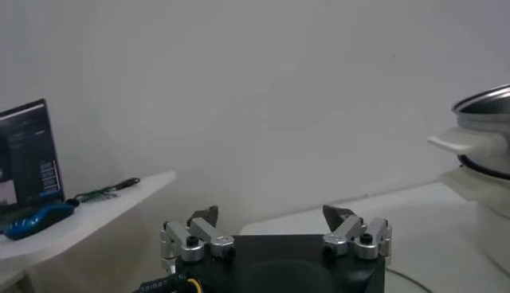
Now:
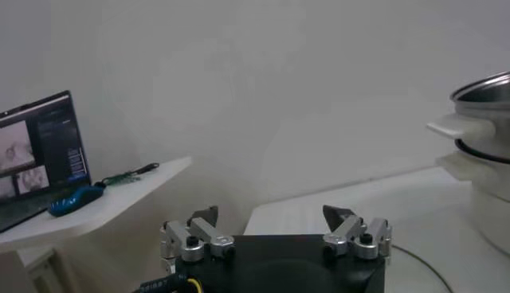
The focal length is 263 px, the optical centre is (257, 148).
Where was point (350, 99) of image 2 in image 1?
[343, 112]
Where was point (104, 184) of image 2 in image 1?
[77, 201]
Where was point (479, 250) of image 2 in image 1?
[489, 276]
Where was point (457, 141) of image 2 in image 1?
[461, 157]
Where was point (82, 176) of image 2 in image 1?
[54, 192]
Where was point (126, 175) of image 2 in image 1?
[103, 191]
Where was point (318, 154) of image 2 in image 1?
[310, 168]
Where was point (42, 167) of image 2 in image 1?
[10, 182]
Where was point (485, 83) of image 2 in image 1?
[488, 95]
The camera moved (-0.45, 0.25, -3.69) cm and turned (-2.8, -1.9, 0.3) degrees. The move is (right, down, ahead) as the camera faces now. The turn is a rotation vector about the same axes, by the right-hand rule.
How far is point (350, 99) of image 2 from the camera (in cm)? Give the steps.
Match in image 1: (343, 112)
Lens distortion: small
Corrected for the turn = (343, 112) rotated by (2.8, 1.9, -0.3) degrees = (353, 98)
Parallax in x = 353 - 350 = 3 px, too small to triangulate
Estimated depth ≈ 66.9 cm
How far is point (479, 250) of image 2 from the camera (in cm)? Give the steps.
Match in image 1: (489, 276)
Lens distortion: small
Corrected for the turn = (489, 276) rotated by (2.8, 1.9, -0.3) degrees = (500, 263)
Parallax in x = 500 - 479 = 21 px
Pixels from centre = 500 - 257 = 243 px
Depth = (focal length × move right - pixels from centre × move ahead) / parallax = (263 × (-0.45) - 243 × (-3.69)) / 21 = (-118.35 - (-896.67)) / 21 = 778.32 / 21 = 37.1 cm
